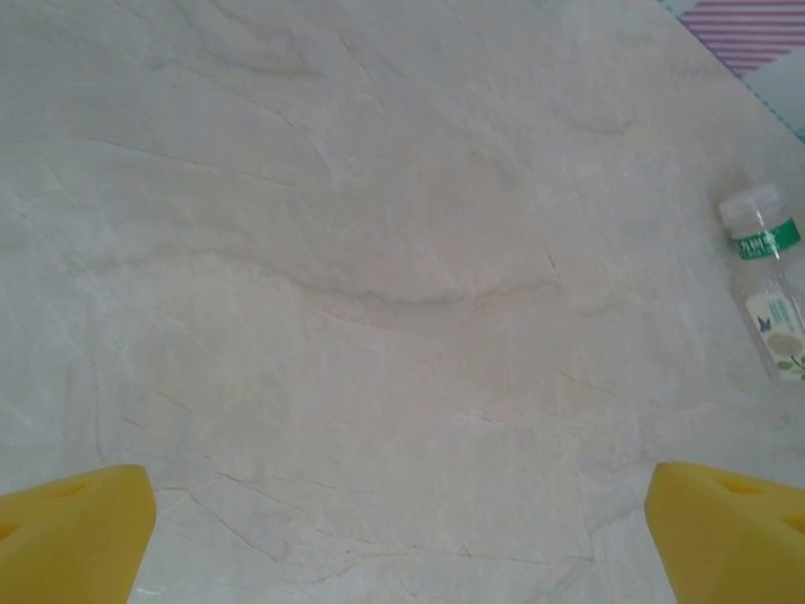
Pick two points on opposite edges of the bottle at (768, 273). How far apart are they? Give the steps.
Actual size: about 15.8 cm
Endpoints: (755, 187), (785, 380)
Size in the image = sqrt((785 - 755)^2 + (380 - 187)^2) = 195 px
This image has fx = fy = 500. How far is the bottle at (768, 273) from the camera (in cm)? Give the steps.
Depth = focal length * actual size / size in the image = 500 * 15.8 / 195 = 40.5 cm
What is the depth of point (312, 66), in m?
0.281
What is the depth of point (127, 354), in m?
0.233
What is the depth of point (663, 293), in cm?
37.3
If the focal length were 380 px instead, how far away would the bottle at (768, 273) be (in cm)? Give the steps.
Depth = focal length * actual size / size in the image = 380 * 15.8 / 195 = 30.8 cm
